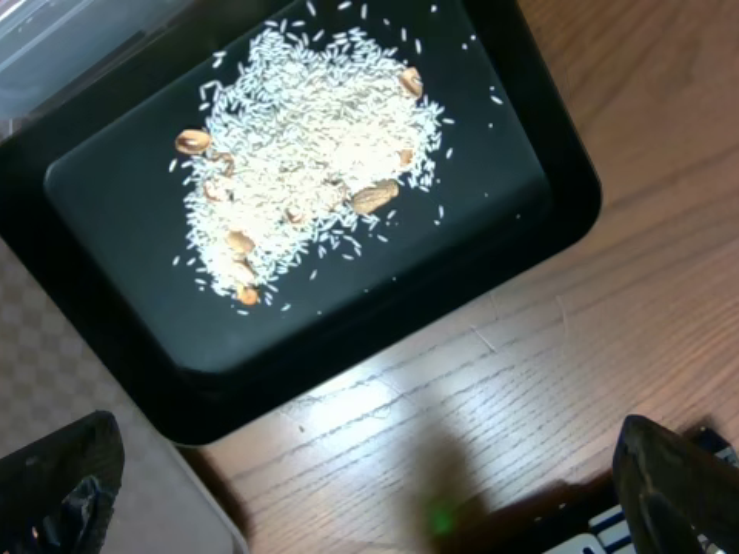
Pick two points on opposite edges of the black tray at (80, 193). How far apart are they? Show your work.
Actual size ≈ 27.4 cm
Edges: (60, 306), (533, 45)
Size in pixels = √((533 − 60)² + (306 − 45)²) = 540 px
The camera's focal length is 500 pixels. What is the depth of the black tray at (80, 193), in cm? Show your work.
Distance from the camera = focal length × actual size / size in pixels = 500 × 27.4 / 540 = 25.4 cm
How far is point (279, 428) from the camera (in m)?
0.328
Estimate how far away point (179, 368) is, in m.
0.311
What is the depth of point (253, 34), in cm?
26.1
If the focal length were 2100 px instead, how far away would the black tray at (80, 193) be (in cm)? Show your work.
Distance from the camera = focal length × actual size / size in pixels = 2100 × 27.4 / 540 = 106.6 cm
